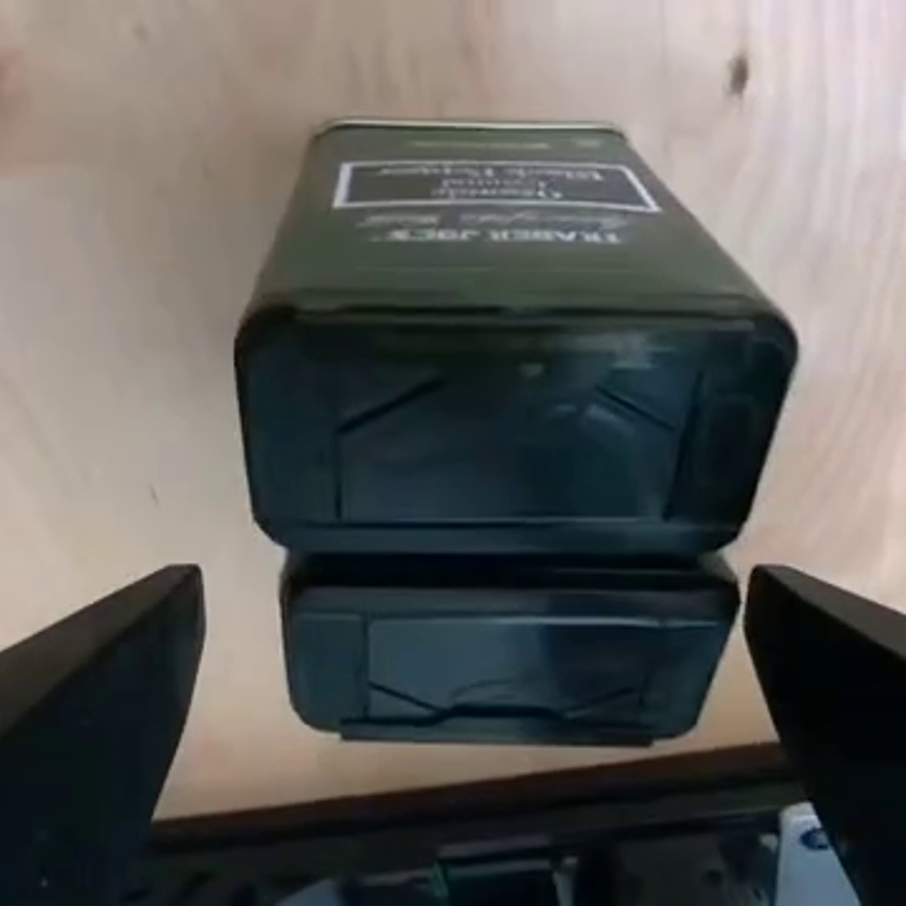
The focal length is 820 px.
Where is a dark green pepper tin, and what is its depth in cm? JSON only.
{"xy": [514, 351], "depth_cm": 8.0}
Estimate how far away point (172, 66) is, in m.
0.14
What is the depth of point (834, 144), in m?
0.15
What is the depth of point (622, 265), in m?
0.09
